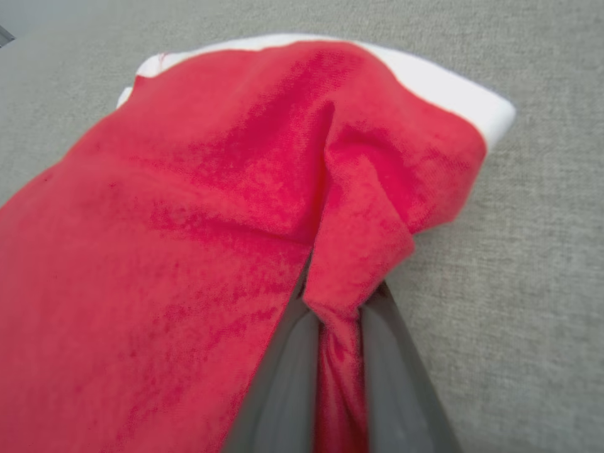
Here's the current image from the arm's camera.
Depth of the spot at pixel column 91, row 245 from the viewer? 109 mm
Depth of the garment at column 335, row 301 from the viewer? 73 mm
Depth of the spot at pixel column 318, row 279 from the viewer? 76 mm
Depth of the spot at pixel column 443, row 193 from the viewer? 78 mm
Depth of the spot at pixel column 459, row 305 from the viewer? 85 mm
Depth of the spot at pixel column 121, row 304 from the viewer? 102 mm
